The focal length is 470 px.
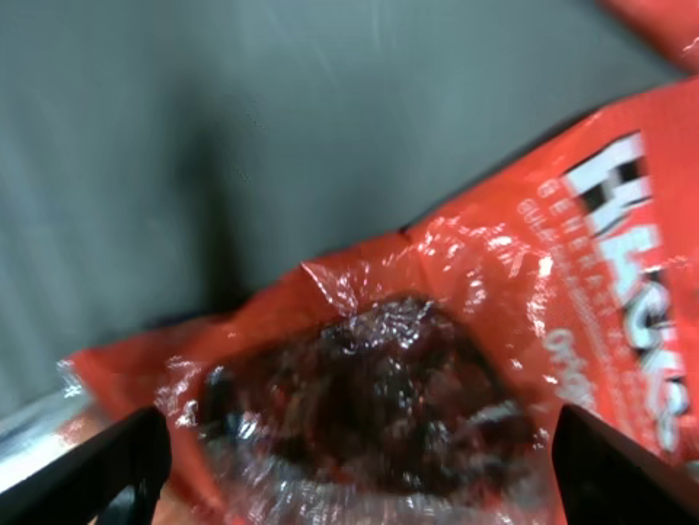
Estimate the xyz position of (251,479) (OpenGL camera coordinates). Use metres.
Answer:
(-0.024, -0.053, -0.115)

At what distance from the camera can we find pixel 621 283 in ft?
0.367

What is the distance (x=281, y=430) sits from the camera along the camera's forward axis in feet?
0.376

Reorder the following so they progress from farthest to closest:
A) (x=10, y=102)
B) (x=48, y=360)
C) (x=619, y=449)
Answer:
1. (x=48, y=360)
2. (x=10, y=102)
3. (x=619, y=449)

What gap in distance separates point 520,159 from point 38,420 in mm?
139

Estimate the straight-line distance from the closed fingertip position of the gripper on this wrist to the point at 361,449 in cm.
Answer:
2.5

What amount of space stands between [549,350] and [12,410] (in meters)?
0.150

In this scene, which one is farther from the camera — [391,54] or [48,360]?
[48,360]

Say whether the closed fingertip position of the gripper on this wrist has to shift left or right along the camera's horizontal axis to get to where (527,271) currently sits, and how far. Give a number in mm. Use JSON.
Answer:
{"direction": "right", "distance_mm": 40}

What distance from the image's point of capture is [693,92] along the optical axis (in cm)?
10.7

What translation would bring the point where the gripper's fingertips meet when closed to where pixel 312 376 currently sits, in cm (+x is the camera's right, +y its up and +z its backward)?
(-1.1, 0.6, -2.1)

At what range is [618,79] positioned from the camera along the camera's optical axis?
11.7 centimetres

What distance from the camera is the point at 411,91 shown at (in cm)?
11.5

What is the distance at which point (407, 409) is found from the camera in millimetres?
116

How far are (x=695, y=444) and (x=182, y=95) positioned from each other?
6.59 inches

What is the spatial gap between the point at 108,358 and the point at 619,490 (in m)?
0.109

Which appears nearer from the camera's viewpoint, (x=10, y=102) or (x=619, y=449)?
(x=619, y=449)

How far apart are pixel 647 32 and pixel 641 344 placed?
76 mm

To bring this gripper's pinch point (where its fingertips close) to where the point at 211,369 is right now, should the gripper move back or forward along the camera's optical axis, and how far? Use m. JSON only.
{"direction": "forward", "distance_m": 0.018}

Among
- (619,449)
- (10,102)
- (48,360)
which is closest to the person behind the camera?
(619,449)

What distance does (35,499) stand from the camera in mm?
61

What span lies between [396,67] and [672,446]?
127mm

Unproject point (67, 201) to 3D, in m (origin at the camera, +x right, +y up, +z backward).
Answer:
(-0.070, 0.015, -0.118)

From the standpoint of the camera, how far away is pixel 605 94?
119 millimetres

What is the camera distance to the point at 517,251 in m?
0.110

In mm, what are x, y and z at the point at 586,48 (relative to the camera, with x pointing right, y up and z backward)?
(58, 52, -114)
